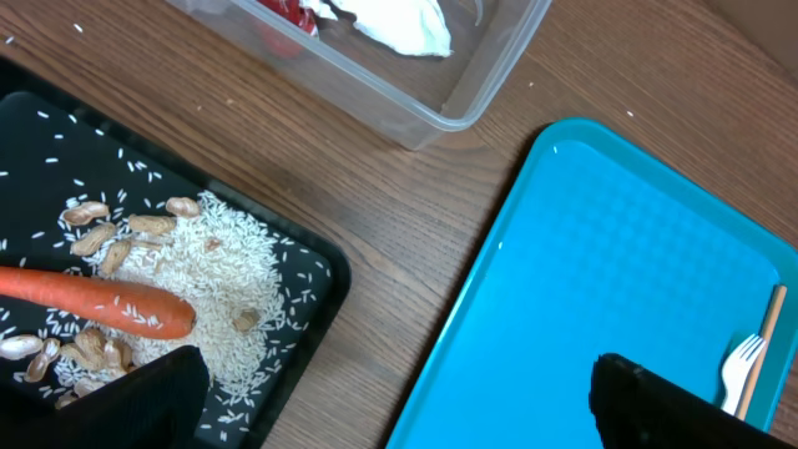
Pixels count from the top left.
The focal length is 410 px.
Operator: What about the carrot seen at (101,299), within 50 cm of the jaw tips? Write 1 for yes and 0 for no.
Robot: 1
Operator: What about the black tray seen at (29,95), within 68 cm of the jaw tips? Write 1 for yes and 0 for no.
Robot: 1
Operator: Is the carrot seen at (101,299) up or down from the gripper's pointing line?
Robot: down
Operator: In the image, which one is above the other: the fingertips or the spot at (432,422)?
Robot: the fingertips
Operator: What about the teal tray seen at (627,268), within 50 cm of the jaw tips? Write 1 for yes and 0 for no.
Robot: 1
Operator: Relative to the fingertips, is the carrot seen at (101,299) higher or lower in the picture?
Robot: higher
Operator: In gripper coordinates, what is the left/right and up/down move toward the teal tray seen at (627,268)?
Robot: right by 19.8 cm, then down by 11.6 cm
